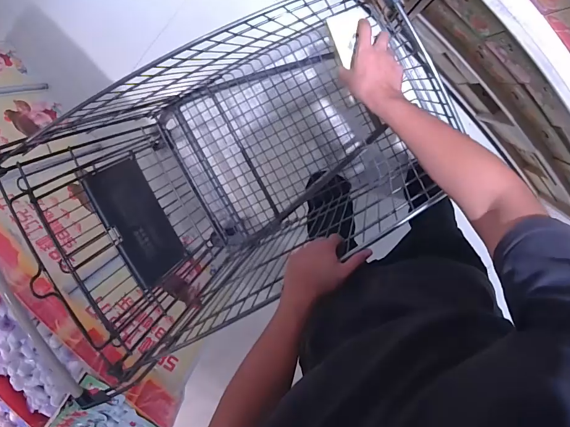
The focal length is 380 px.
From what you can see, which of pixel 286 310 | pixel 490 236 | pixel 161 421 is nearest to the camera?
pixel 490 236

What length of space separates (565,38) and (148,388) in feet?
3.69

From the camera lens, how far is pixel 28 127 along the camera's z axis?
1122 millimetres

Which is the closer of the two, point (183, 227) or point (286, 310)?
point (286, 310)

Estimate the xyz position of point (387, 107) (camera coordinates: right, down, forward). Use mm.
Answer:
(138, -141, 484)

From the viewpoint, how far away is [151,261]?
76.2cm

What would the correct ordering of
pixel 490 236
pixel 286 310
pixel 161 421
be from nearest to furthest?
pixel 490 236 < pixel 286 310 < pixel 161 421

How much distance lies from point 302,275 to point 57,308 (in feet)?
2.12

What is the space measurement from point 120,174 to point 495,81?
34.50 inches

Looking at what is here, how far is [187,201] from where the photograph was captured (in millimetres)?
918

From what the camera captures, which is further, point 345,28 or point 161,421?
point 161,421

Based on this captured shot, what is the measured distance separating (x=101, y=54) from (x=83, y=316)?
1024 millimetres

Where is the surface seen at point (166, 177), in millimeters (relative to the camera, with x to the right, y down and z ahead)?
(-284, -83, 878)

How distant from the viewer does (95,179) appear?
702 millimetres

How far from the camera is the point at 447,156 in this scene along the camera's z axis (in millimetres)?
392

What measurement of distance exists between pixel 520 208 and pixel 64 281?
101.4cm

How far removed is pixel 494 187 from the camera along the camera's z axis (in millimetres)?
341

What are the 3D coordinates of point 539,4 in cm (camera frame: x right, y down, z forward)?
(38.4, -30.1, 40.6)

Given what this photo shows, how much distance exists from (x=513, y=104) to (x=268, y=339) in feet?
2.50

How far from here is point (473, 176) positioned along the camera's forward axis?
1.185 feet

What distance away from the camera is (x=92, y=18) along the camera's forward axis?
125.3 cm

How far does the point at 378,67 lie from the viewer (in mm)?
522

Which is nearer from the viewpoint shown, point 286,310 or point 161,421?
point 286,310
